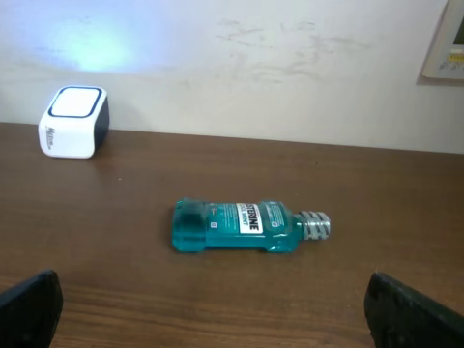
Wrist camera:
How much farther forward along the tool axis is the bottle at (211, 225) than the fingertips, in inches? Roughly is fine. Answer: 8 in from the fingertips.
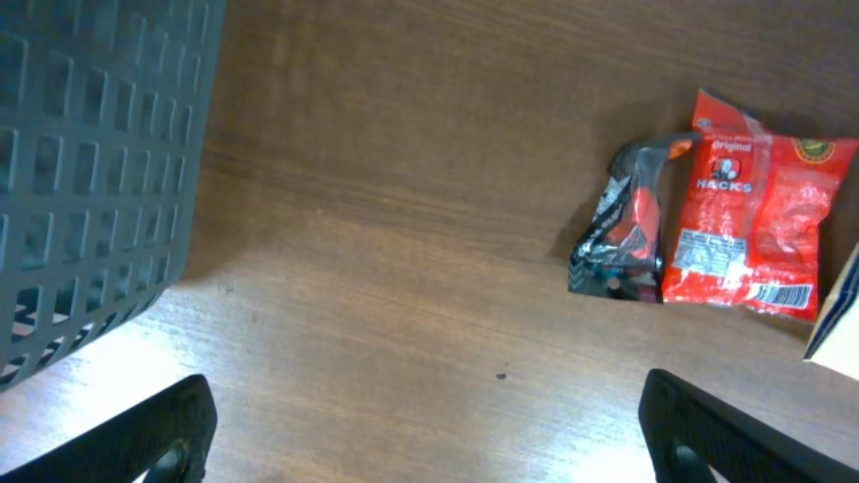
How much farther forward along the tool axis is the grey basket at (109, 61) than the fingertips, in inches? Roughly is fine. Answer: 7 in from the fingertips.
